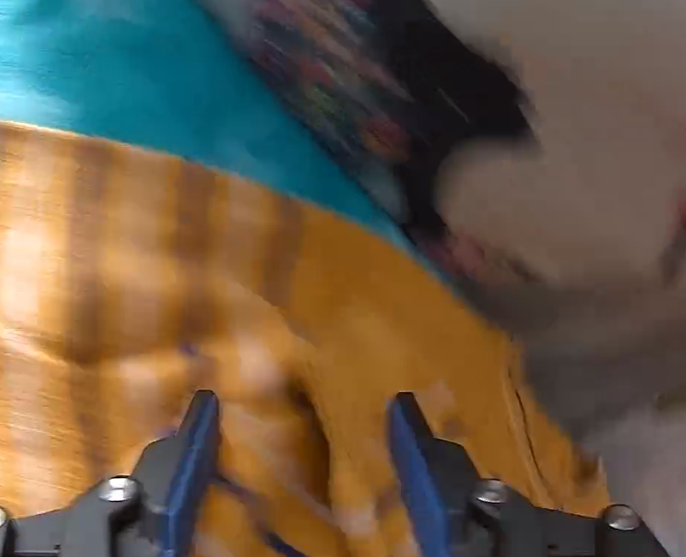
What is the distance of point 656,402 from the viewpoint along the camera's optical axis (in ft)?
0.88

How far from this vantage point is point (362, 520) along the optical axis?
11.0cm

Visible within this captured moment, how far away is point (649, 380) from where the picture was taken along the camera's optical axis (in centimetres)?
27.2

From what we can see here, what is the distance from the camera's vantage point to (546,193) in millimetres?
235

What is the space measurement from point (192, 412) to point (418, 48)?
0.602 feet

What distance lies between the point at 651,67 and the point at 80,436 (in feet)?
0.77

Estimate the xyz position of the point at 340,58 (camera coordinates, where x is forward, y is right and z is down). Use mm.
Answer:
(219, 0, -115)

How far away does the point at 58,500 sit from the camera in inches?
2.80

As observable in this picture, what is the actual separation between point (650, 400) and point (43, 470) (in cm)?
35.6

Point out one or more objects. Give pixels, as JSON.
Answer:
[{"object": "sweater", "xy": [14, 305]}]

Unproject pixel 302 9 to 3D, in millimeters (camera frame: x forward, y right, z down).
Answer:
(209, -18, -141)

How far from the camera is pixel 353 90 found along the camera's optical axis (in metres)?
0.23

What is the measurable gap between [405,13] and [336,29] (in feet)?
0.14

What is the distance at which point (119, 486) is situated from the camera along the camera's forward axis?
0.07 m

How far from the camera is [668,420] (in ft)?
0.86

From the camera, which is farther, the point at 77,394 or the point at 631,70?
the point at 631,70

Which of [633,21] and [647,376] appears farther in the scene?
[647,376]

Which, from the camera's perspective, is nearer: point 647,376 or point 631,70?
point 631,70
